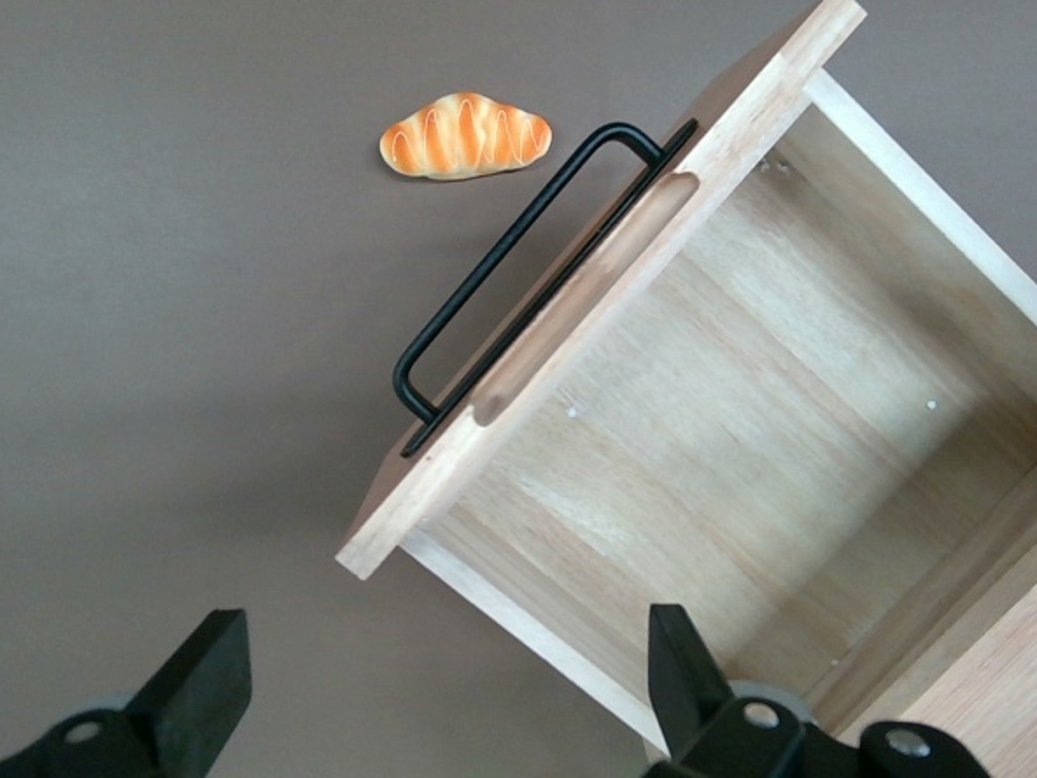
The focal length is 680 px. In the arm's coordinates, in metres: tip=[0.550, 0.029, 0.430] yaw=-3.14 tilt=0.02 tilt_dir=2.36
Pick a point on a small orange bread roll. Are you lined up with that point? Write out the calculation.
Small orange bread roll: at (465, 135)
Spot straight below the gripper: (457, 464)
Error right in the image ≈ -0.001 m
Error up in the image ≈ 0.160 m
Image right, in the arm's axes = (cos(yaw), sin(yaw)) = (cos(-3.14), sin(-3.14)) = (-1.000, -0.002)
Image up, in the arm's axes = (-sin(yaw), cos(yaw)) = (0.002, -1.000)
Move = error right × image right + error up × image up = -0.001 × (-1.000, -0.002) + 0.160 × (0.002, -1.000) = (0.001, -0.160) m
Target = tip + move = (0.550, 0.029) + (0.001, -0.160) = (0.551, -0.131) m
Distance to move = √(0.001² + (-0.160)²) = 0.160 m
Lined up (within 0.02 m)? 0.160 ≥ 0.02, so no
